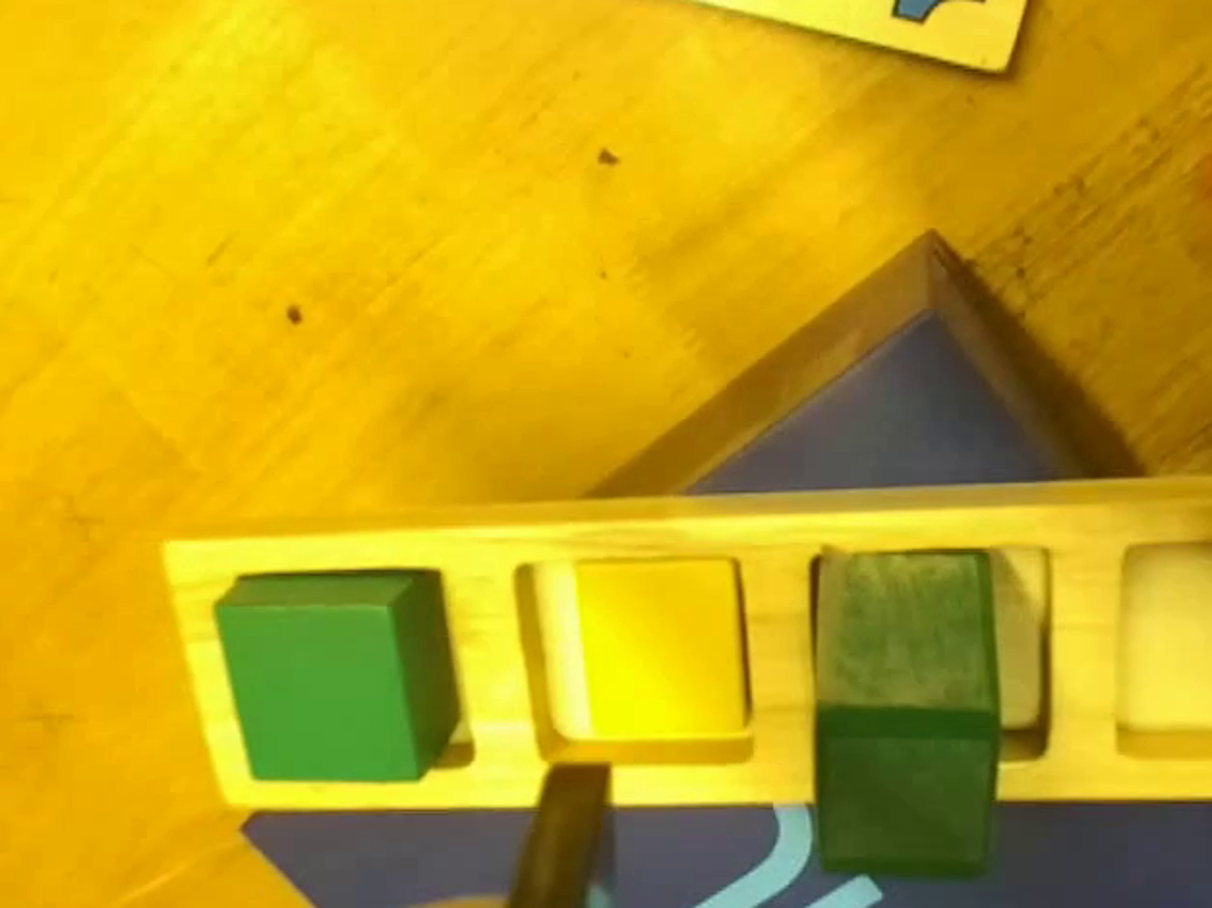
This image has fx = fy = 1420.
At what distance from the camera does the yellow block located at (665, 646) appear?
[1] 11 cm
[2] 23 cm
2
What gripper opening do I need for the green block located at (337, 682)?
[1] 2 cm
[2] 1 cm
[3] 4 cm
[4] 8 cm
3
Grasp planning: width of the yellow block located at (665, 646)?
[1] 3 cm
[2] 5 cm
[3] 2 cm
1
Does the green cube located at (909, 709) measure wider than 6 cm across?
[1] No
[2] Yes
1
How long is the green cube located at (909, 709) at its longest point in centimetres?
5 cm
